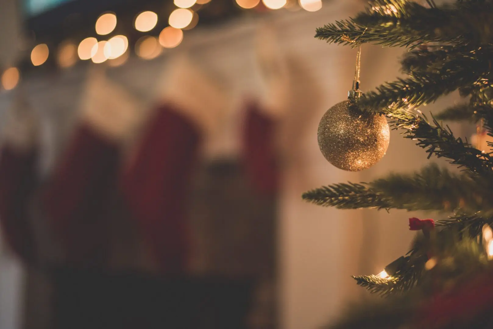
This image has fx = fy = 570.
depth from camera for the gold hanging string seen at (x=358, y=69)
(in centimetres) Approximately 42.9 cm.
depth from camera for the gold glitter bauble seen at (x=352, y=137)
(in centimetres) Approximately 40.5 cm.
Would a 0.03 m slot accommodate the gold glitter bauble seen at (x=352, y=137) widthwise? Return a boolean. False
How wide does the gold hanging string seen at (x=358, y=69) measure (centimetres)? Approximately 0.3 cm.
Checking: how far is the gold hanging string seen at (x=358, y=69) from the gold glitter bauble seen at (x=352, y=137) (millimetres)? Approximately 58 mm.
